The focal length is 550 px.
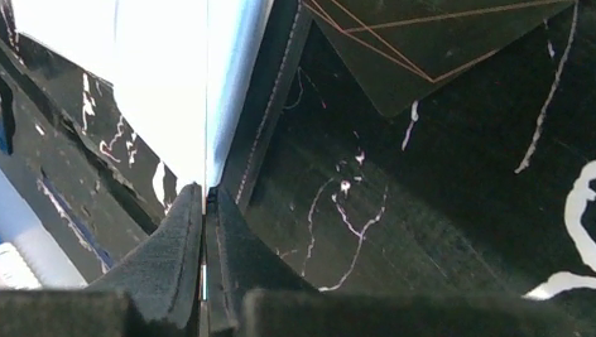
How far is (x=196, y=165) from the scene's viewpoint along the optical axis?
208mm

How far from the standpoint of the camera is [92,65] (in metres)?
0.23

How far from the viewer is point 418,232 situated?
0.543ft

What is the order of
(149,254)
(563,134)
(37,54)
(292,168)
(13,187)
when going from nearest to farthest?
(149,254)
(563,134)
(292,168)
(37,54)
(13,187)

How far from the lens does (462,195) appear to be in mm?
150

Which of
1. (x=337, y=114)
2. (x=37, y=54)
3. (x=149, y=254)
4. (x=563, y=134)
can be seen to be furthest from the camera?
(x=37, y=54)

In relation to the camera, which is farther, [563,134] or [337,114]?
[337,114]

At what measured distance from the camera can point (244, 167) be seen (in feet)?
0.68

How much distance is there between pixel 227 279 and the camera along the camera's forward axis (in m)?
0.08

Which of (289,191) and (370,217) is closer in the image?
(370,217)

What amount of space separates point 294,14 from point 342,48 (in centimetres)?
3.2

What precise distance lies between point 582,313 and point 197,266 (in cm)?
10.0

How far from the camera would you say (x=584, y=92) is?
12.0 centimetres

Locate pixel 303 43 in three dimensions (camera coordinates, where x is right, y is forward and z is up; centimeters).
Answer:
(0.1, 16.2, 3.7)

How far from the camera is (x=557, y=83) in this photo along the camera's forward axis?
0.12m

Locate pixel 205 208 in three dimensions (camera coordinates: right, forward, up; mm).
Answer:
(-21, 123, -9)

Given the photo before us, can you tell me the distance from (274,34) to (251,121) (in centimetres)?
3.6

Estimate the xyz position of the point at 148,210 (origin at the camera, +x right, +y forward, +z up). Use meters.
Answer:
(-0.081, 0.291, -0.023)

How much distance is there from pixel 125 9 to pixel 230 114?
0.06 meters

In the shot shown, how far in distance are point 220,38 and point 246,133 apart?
4.0cm

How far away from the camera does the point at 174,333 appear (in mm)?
44

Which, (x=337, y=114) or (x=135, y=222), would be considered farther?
(x=135, y=222)

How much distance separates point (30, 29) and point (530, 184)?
0.726ft
